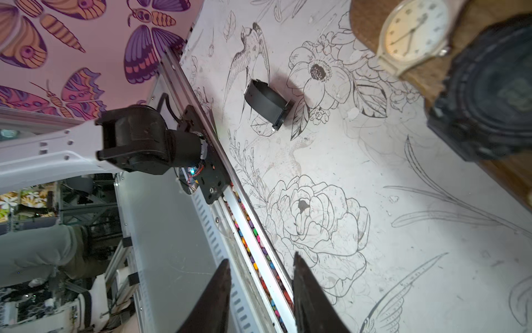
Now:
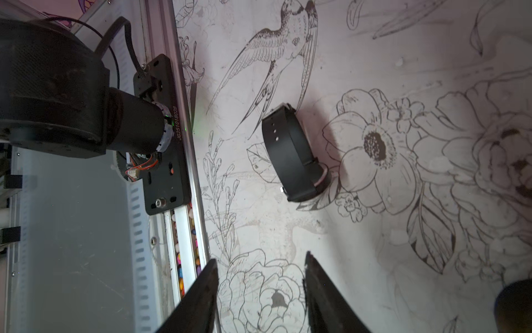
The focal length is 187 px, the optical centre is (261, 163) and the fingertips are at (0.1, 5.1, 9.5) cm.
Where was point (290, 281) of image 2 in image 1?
[304, 187]
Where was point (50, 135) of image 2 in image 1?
[145, 158]
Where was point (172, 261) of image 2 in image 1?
[232, 227]
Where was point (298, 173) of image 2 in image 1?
[279, 113]
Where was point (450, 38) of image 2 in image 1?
out of view
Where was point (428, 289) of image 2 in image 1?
[383, 131]
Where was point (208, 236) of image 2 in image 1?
[247, 195]
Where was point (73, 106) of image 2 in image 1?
[155, 139]
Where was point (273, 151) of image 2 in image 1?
[258, 109]
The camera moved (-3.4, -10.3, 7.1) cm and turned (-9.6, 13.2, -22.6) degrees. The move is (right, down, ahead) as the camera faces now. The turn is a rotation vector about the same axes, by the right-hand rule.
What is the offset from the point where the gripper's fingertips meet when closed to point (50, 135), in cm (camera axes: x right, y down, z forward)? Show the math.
Match in image 1: (145, 158)
Lens distortion: small
With the camera's turn undone = (145, 158) rotated by (9.6, -13.2, 22.6) degrees = (89, 57)
Parallax in y = 57 - 135 = -78 px
Pixels from centre = 57 - 163 = -106 px
Depth = (focal length × move down - pixels from centre × move ahead) / parallax = (187 × (-10.3) - (-106) × 7.1) / (-78) = (-1926.1 - (-752.6)) / (-78) = -1173.5 / (-78) = 15.0 cm
Right of the camera ≈ -17.0 cm
Down from the camera ≈ -2.1 cm
From the fingertips = (right, down, depth) - fingertips = (-17.0, -2.1, 15.0) - (0.1, 5.1, 9.5) = (-17.1, -7.2, 5.5) cm
Between the fingers? no
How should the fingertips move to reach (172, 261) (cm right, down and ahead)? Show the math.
Match in image 1: (232, 227)
Lens distortion: small
With the camera's turn undone = (232, 227) rotated by (9.6, -13.2, 22.6) degrees = (171, 173)
Parallax in y = 173 - 261 = -88 px
Pixels from centre = 173 - 163 = 10 px
Depth = (focal length × move down - pixels from centre × move ahead) / parallax = (187 × (-10.3) - 10 × 7.1) / (-88) = (-1926.1 - 71) / (-88) = -1997.1 / (-88) = 22.7 cm
Right of the camera ≈ -10.8 cm
Down from the camera ≈ 11.1 cm
From the fingertips = (right, down, depth) - fingertips = (-10.8, 11.1, 22.7) - (0.1, 5.1, 9.5) = (-10.9, 6.0, 13.2) cm
Between the fingers? no
